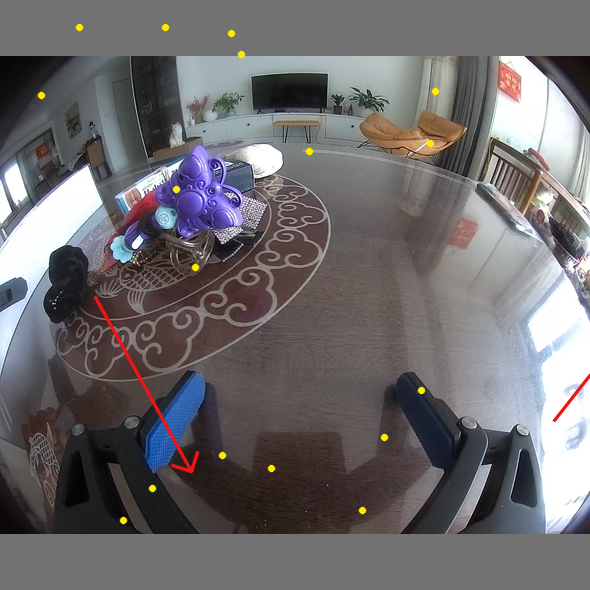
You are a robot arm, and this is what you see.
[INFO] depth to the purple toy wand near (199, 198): 0.11 metres
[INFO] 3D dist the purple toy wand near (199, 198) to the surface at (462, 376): 0.19 metres
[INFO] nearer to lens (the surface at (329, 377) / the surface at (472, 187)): the surface at (329, 377)
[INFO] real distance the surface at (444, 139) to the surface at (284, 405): 2.20 metres
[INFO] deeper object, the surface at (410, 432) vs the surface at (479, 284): the surface at (479, 284)
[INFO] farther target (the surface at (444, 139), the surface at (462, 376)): the surface at (444, 139)
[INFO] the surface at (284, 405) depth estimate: 0.11 metres
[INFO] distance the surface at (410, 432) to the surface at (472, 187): 0.51 metres
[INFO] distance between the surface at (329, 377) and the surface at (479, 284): 0.17 metres
